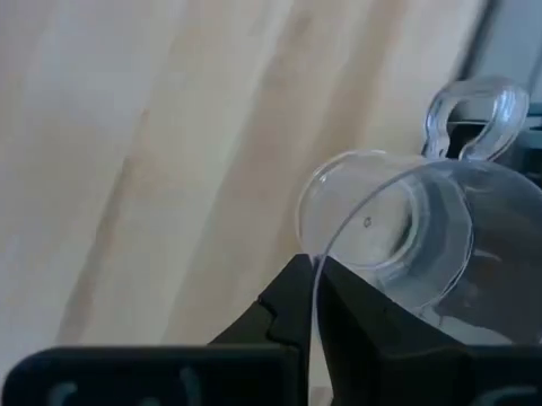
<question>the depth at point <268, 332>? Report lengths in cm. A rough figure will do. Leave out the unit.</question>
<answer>6</answer>
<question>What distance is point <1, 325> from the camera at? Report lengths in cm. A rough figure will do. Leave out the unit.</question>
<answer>14</answer>
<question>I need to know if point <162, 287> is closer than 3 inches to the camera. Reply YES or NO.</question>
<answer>NO</answer>
